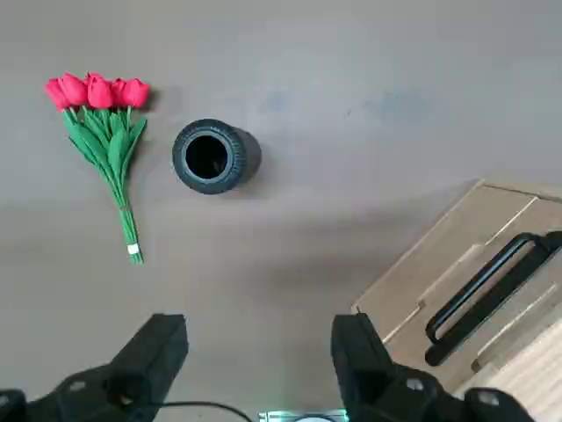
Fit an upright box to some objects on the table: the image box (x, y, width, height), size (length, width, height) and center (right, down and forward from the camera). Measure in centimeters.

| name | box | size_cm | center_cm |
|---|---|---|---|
| black cylindrical vase | [172, 119, 90, 75] | [9.2, 8.8, 19.9] | [-8.1, -8.3, 51.3] |
| pink tulip bouquet | [45, 73, 104, 191] | [31.9, 13.9, 9.7] | [-25.6, -6.6, 57.7] |

